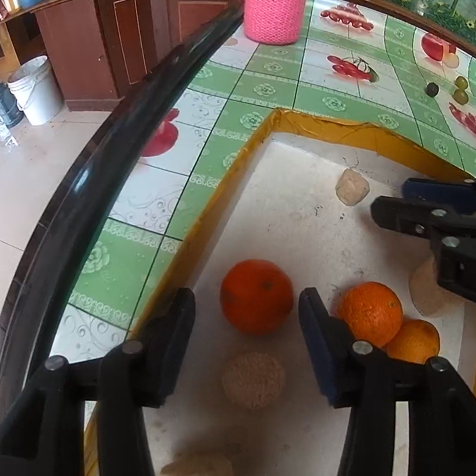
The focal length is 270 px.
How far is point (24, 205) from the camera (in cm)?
99.2
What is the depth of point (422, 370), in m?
0.063
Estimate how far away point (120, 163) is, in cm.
17.5
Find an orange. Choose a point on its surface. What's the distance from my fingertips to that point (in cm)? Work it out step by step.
Where the fingertips would meet: pixel (245, 295), depth ≈ 13.1 cm
Orange: pixel (256, 296), depth ≈ 11.4 cm
Ahead = object depth - fingertip depth = 11.4 - 13.1 = -1.7 cm
Right of the fingertips ≈ 0.5 cm
Down from the fingertips ≈ -0.4 cm
Total distance = √(ahead² + right² + down²) = √((-1.7)² + 0.5² + (-0.4)²) = 1.8 cm
